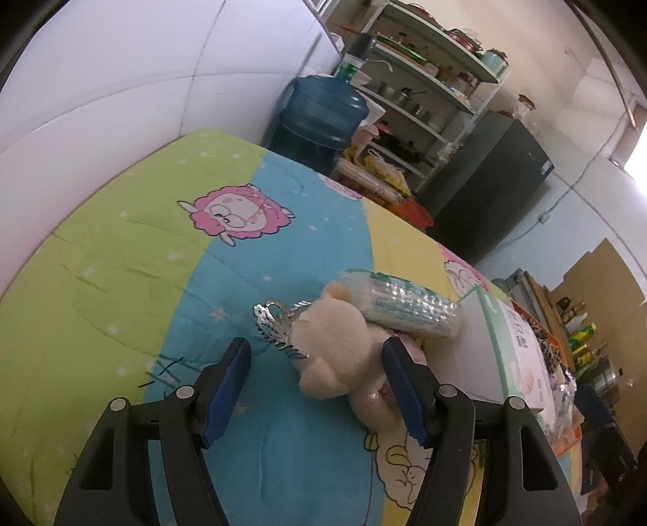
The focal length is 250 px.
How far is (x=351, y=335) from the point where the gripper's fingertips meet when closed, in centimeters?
3.0

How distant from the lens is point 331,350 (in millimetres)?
102

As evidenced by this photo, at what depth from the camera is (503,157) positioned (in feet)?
4.147

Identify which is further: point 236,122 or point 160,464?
point 236,122

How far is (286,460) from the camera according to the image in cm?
9.3

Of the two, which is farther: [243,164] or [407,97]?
[407,97]

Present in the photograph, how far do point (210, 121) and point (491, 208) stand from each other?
2002mm

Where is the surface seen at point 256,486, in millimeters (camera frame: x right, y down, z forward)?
(-28, 93, 79)

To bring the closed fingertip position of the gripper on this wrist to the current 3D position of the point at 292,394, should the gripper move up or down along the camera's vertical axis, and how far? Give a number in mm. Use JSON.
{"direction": "down", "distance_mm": 25}

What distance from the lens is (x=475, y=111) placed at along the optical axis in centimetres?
122.3

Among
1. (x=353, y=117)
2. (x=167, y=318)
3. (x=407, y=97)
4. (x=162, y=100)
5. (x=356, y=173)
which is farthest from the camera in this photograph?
(x=407, y=97)

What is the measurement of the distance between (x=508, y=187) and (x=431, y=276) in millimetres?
1877

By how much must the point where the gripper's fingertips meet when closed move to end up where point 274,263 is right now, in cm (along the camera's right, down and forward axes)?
(-3.0, -4.4, 3.6)

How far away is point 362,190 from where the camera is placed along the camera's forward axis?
0.849 metres

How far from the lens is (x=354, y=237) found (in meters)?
0.229

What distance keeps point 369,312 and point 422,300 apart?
3.6 cm

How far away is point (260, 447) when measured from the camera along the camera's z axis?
0.304 feet

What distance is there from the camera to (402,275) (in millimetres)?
228

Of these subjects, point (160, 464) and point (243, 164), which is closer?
point (160, 464)

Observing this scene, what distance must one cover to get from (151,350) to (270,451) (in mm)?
74

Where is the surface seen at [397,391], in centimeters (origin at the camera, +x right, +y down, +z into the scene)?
(3.1, 4.6, 8.9)

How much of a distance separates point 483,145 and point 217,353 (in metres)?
2.058

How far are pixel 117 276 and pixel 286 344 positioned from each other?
104 millimetres

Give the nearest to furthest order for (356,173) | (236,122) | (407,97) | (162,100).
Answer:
(162,100) → (236,122) → (356,173) → (407,97)

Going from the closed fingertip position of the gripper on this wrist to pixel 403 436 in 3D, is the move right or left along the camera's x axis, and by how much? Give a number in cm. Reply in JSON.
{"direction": "right", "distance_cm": 5.2}

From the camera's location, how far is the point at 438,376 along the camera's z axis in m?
0.146

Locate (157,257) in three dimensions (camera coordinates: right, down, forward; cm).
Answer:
(-9.7, -1.2, 12.7)
